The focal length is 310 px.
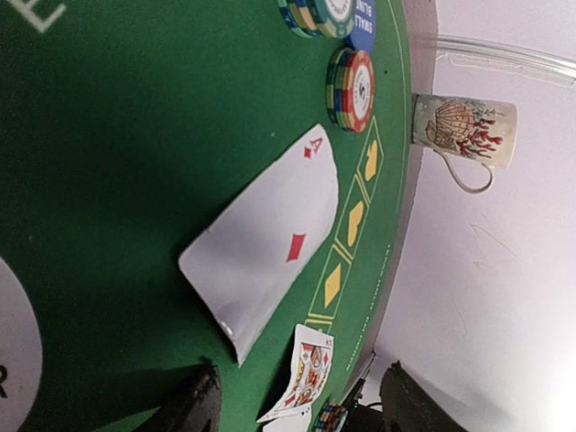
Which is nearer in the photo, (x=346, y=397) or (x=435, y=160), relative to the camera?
(x=346, y=397)

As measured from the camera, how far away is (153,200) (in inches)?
2.45

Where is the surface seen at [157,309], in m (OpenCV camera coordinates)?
(-0.032, 0.023, 0.068)

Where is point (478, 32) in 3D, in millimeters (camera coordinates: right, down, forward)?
(412, -408, 505)

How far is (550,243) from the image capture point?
1.522 feet

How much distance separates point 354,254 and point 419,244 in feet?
1.406

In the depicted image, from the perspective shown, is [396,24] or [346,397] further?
[346,397]

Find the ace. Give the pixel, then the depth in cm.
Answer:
[262, 240], 9.9 cm

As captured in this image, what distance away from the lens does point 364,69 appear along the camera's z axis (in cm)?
13.0

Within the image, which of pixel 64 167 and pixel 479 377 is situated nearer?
pixel 64 167

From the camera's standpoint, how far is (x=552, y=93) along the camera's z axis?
0.475m

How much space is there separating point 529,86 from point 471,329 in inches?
21.78

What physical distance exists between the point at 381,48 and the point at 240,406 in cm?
22.3

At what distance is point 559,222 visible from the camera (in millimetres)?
459

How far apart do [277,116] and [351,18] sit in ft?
0.163

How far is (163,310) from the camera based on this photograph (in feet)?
0.230

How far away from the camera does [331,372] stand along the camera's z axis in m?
0.255

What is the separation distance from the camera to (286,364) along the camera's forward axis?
151mm
